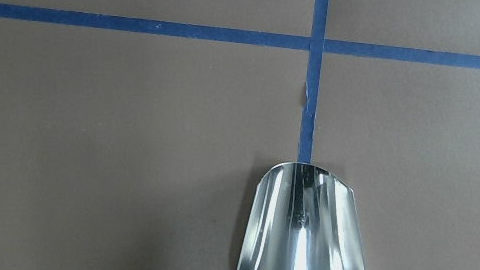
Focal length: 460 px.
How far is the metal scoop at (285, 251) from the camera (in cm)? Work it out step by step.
Actual span: about 8.7 cm
Opposite edges: (241, 251), (361, 251)
Span in pixels = 361 - 241 = 120 px
Depth = focal length * actual span / span in pixels = 460 * 8.7 / 120 = 33.3 cm
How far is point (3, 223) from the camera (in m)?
0.335
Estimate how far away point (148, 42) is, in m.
0.338
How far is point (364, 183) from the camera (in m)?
0.354
